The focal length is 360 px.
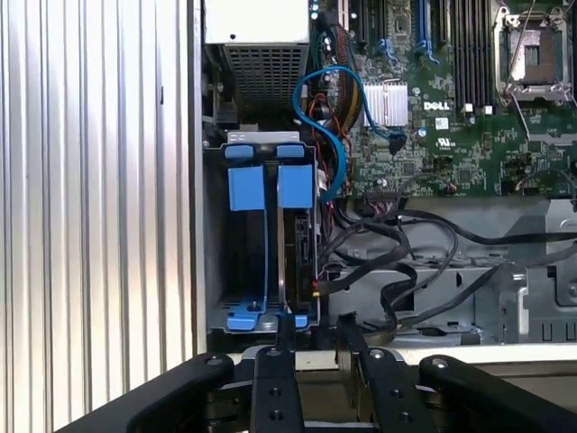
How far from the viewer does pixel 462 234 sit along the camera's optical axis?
1.191 ft

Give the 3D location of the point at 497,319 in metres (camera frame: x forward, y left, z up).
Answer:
(0.246, -0.146, -0.069)

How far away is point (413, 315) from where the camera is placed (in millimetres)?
275

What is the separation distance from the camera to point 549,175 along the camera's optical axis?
36.3 centimetres

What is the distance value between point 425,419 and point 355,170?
0.298 metres

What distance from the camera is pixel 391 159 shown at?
0.358 meters

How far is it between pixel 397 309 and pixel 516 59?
287mm

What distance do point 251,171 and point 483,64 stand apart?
295 millimetres

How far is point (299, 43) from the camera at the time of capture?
21.2cm

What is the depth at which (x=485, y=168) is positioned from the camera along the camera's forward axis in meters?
0.365

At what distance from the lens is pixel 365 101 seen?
258 millimetres

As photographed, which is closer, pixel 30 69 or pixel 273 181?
pixel 273 181

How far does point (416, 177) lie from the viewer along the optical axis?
0.355 meters

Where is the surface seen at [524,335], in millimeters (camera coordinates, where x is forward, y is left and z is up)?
(218, -146, -70)

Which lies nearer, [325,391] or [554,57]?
[325,391]

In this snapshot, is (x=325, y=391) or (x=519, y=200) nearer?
(x=325, y=391)

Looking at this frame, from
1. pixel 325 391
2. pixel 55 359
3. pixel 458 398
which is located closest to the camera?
pixel 458 398

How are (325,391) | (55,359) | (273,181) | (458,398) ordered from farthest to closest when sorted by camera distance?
(55,359), (273,181), (325,391), (458,398)

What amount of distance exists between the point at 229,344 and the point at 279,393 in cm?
13.0

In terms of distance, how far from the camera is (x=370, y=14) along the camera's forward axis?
1.176 ft

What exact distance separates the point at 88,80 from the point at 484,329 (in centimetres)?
42.8

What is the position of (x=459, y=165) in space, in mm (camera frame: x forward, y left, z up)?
(363, -175, 57)

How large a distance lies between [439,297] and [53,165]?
383 mm
